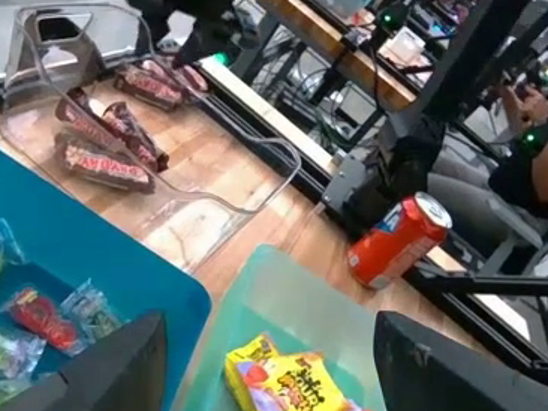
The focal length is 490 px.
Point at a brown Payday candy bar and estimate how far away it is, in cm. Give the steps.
Location: (117, 117)
Endpoints: (109, 106), (165, 168)
Size in the image = sqrt((165 - 109)^2 + (168 - 106)^2) = 84 px
True size: about 8.3 cm
Depth = focal length * true size / size in the image = 490 * 8.3 / 84 = 48.4 cm
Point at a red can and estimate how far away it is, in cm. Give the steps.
Location: (413, 227)
Endpoints: (358, 280), (439, 204)
Size in the image = sqrt((439 - 358)^2 + (280 - 204)^2) = 111 px
True size: about 12.9 cm
Depth = focal length * true size / size in the image = 490 * 12.9 / 111 = 56.9 cm
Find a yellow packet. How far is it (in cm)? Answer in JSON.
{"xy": [304, 410], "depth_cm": 37.5}
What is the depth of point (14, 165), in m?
0.330
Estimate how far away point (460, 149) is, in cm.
189.8
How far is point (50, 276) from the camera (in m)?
0.364
